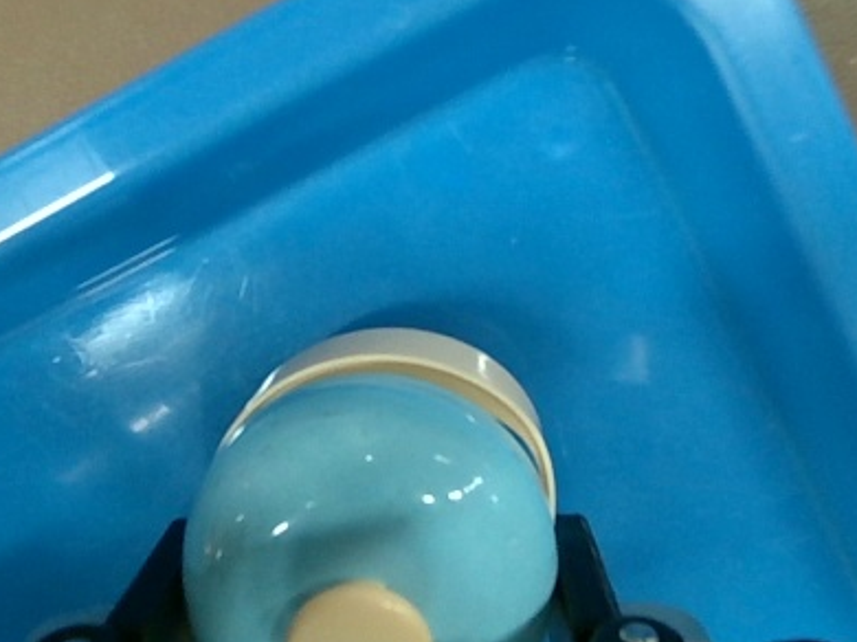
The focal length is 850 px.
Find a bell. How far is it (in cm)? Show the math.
Pixel: (370, 572)
Endpoints: (185, 543), (554, 543)
Apparent size = 554 - 185 = 369 px
True size ≈ 5.4 cm
Depth = focal length · true size / apparent size = 850 · 5.4 / 369 = 12.4 cm
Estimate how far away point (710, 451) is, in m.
0.159
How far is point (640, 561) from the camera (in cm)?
16.3
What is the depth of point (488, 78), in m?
0.148
